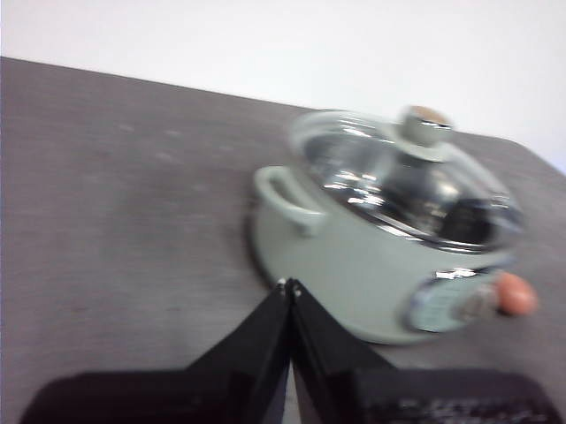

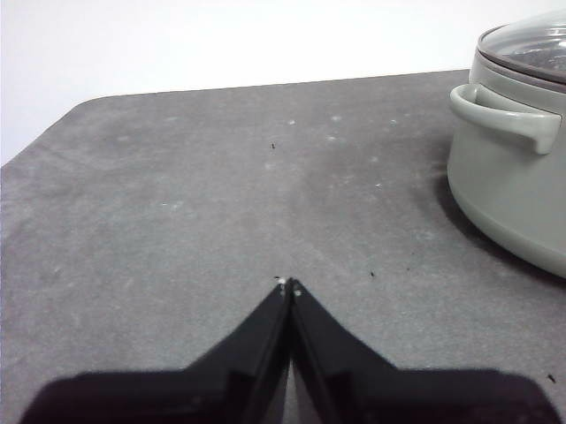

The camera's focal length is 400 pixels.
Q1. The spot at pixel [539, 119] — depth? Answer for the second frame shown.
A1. 234mm, roughly.

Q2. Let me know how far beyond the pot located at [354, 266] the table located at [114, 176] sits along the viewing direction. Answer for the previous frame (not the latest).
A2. It's 167mm deeper.

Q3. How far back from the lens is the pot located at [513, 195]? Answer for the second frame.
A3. Roughly 275mm from the viewpoint.

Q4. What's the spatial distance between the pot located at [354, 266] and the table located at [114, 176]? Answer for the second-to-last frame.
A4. I get 325mm.

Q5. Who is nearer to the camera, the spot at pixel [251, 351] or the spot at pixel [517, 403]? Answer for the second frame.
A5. the spot at pixel [517, 403]

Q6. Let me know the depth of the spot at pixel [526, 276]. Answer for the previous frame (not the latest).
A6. It's 555mm away.

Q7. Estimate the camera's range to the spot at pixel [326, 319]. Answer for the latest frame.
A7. 101mm from the camera.

